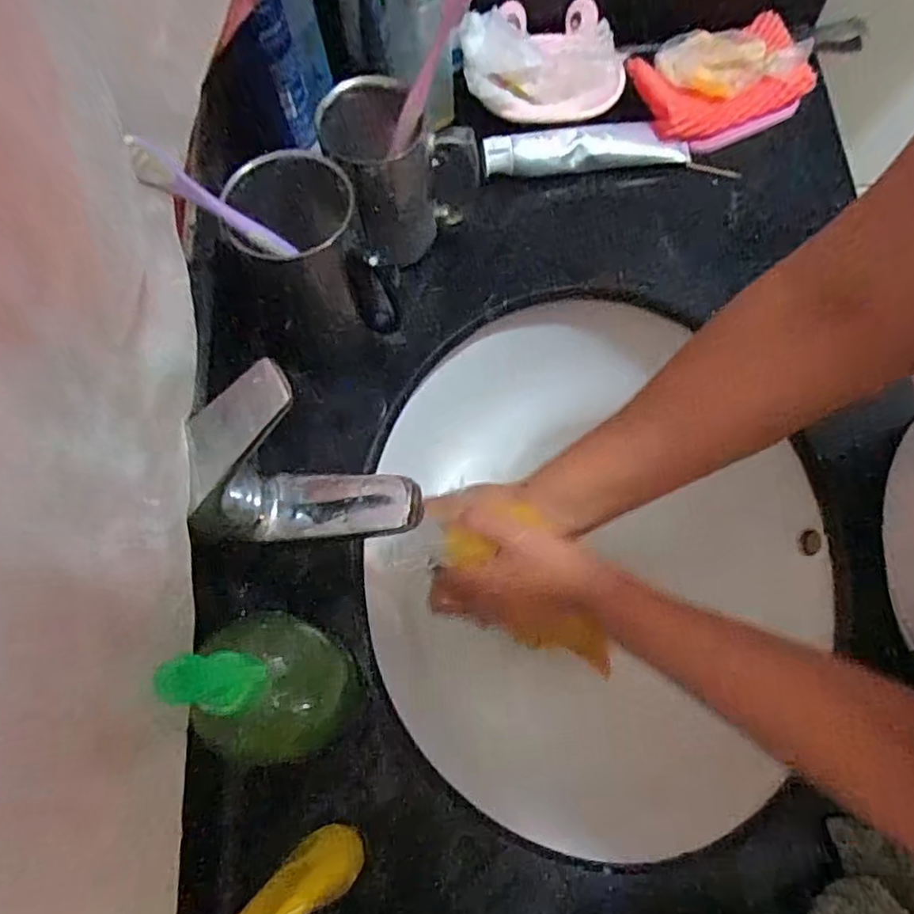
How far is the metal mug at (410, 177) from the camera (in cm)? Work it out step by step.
Opposite edges: (339, 83), (424, 258)
Real size ≈ 14.8 cm
Apparent size = √((424 - 339)² + (258 - 83)²) = 195 px
Focal length ≈ 590 px
Distance = focal length · real size / apparent size = 590 · 14.8 / 195 = 44.8 cm
